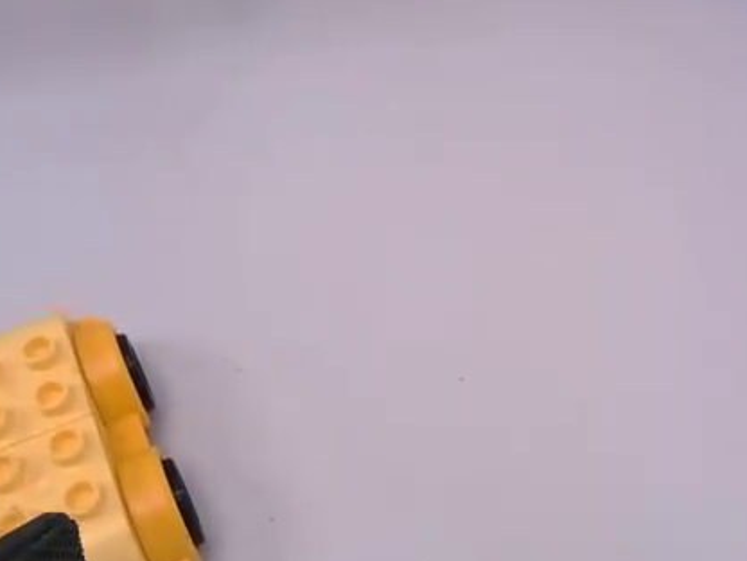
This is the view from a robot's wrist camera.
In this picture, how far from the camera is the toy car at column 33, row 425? Around 18.6 centimetres.
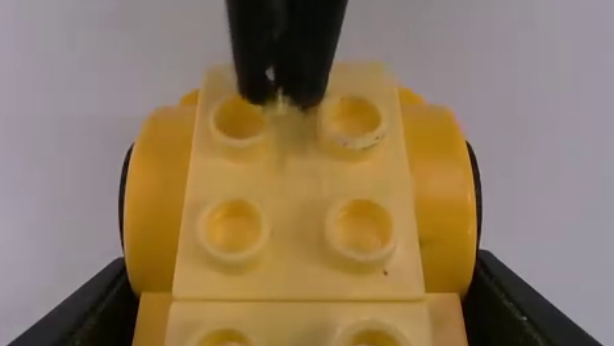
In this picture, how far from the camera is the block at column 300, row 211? Around 6.3 centimetres.
